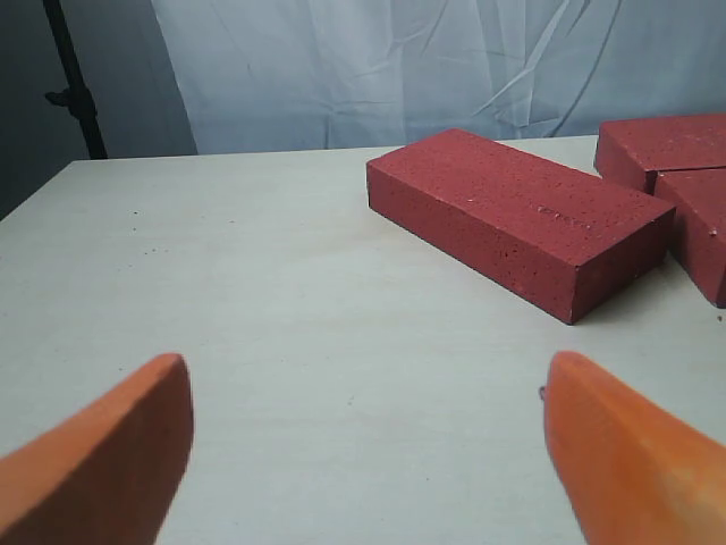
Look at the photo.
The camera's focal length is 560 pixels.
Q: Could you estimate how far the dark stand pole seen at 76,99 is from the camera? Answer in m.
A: Approximately 0.781 m.
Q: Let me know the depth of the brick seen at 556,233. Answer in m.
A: Approximately 0.405 m.
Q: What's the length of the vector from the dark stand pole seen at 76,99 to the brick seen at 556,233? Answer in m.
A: Approximately 0.682 m.
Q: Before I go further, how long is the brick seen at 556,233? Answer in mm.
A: Approximately 255 mm.
